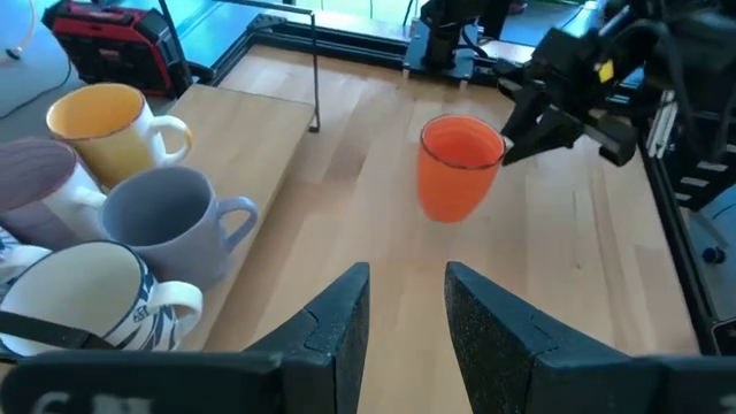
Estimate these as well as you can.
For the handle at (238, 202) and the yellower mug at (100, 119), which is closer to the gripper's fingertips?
The handle
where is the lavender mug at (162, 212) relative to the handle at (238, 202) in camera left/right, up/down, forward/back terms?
Left 73 mm, down 8 mm, forward 9 mm
